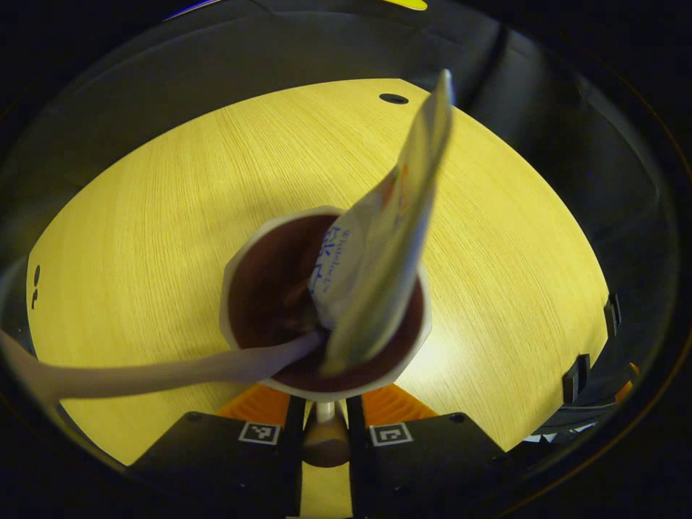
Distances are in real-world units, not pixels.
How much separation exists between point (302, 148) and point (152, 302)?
0.259 metres

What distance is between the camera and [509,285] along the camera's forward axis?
20.0 centimetres

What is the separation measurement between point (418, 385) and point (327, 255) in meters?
0.154

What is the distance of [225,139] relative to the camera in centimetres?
25.5

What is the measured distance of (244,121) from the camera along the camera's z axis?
273 mm

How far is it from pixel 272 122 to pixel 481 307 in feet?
1.230

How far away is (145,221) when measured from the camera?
0.199 meters

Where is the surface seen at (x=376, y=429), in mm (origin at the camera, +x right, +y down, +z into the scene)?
(13, 71, 62)

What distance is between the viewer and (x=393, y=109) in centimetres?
30.2

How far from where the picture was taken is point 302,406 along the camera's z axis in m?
0.084

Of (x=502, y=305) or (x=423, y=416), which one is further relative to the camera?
(x=502, y=305)

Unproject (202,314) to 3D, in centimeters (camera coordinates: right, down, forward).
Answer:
(-12.5, 5.4, 16.9)

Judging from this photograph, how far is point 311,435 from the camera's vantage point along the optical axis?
66 mm

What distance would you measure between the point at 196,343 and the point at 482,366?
0.862 ft

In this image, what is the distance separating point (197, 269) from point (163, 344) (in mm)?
92

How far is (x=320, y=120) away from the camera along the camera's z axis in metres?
0.275

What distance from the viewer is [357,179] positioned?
233mm

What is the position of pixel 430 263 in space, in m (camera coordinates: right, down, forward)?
(0.078, 0.004, 0.202)

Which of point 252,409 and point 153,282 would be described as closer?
point 252,409

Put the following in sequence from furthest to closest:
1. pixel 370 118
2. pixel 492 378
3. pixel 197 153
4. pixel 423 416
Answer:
pixel 370 118
pixel 197 153
pixel 492 378
pixel 423 416

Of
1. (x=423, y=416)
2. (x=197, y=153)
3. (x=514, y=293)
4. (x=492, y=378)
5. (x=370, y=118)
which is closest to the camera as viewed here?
(x=423, y=416)

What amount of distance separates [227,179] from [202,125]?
194mm

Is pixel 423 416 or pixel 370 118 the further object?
pixel 370 118
